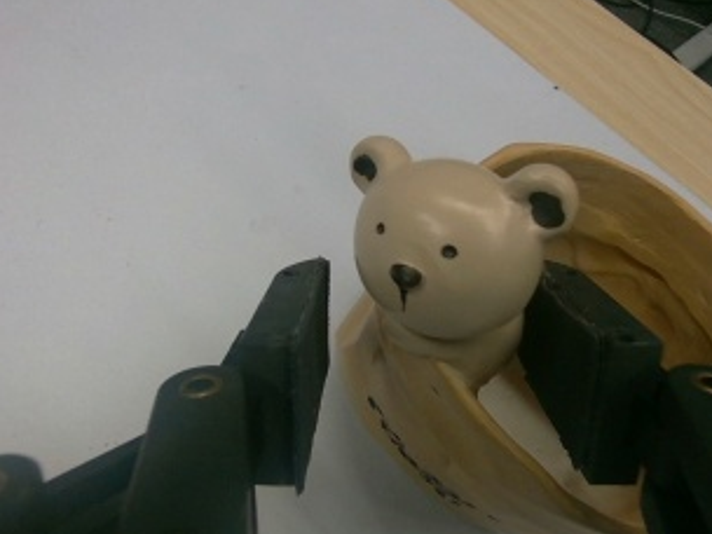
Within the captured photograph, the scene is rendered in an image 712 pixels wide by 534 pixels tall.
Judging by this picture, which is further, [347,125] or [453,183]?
[347,125]

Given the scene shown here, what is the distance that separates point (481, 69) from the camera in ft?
0.727

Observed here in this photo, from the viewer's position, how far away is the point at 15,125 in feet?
0.615

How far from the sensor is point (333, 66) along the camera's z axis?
214mm

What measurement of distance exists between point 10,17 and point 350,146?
0.484ft

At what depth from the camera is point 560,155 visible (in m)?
0.098

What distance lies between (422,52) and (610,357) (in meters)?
0.187

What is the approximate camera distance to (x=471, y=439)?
0.254 ft

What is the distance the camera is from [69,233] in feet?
0.559

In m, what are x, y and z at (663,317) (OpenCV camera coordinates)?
(0.076, 0.012, 0.121)

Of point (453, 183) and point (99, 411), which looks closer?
point (453, 183)

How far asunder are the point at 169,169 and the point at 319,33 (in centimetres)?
9.2

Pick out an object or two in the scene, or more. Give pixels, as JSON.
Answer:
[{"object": "tan bear-head cup", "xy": [689, 293]}]

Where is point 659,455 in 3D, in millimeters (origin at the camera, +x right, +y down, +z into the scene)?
(41, 25, 66)

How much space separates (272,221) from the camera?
17.9 cm

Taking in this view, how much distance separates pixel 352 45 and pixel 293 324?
0.178 m

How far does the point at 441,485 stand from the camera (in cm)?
9.5

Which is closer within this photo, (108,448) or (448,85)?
(108,448)
